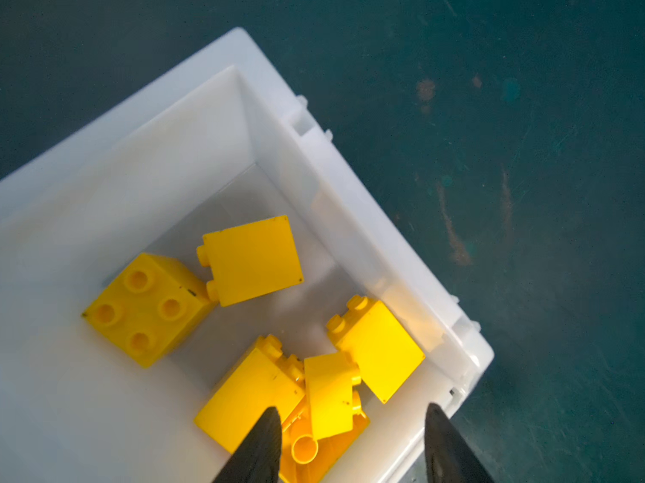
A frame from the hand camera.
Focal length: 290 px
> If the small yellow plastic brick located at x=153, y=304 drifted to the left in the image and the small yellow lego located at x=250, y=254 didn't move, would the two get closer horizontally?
no
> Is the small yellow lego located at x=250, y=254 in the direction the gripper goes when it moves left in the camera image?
yes
